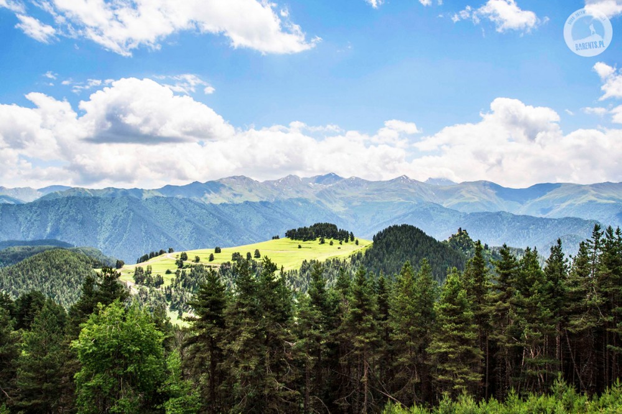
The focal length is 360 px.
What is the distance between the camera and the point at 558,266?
39.3 metres

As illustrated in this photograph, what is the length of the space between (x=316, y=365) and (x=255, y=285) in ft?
51.9

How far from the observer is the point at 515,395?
92.9ft

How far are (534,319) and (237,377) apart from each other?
27907 millimetres

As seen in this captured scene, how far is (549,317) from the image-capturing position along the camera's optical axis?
35.5 meters

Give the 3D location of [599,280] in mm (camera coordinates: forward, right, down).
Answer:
(34875, 27616, 7045)

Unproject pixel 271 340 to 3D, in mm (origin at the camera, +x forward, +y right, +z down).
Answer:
(33875, -3667, 12445)

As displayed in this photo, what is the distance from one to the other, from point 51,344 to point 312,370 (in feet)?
95.9

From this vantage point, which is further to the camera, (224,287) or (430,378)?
(430,378)

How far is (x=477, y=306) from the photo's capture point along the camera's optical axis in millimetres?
37406

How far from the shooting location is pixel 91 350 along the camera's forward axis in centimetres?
2588

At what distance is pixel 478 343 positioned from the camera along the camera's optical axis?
38.8 meters

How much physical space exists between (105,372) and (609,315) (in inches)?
1760

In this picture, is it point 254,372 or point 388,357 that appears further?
point 388,357

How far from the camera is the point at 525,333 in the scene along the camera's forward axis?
33.0m

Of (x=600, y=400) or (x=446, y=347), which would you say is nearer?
(x=600, y=400)

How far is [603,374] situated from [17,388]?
205ft

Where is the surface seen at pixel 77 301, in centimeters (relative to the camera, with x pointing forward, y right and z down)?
(4275, -2737, 1111)

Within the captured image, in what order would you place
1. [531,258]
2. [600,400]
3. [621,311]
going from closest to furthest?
[600,400]
[621,311]
[531,258]

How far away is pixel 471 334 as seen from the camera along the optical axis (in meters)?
32.2

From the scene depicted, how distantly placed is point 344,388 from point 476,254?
2207cm

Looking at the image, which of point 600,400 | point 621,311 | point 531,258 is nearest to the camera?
point 600,400

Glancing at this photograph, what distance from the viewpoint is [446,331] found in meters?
33.7
